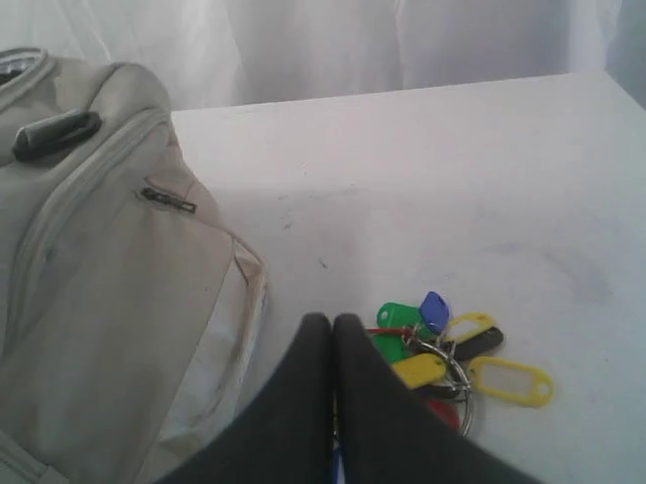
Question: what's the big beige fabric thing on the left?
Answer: a bag

Question: Calculate the distance from the point at x=40, y=113 to the key tags at x=444, y=348. Answer in cm.
Answer: About 28.3 cm.

Question: Need depth of the point at x=495, y=235 from the camera. Answer in cm.
Answer: The camera is 43.4 cm from the point at x=495, y=235.

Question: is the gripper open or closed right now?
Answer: the gripper looks closed.

Question: camera to the key tags at x=444, y=348 distance pls
Answer in cm.
Answer: Roughly 32.2 cm from the viewpoint.

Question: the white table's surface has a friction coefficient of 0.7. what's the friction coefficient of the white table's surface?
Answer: the table surface's friction coefficient is 0.7.

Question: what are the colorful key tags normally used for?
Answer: they're used to label keys so you can tell them apart.

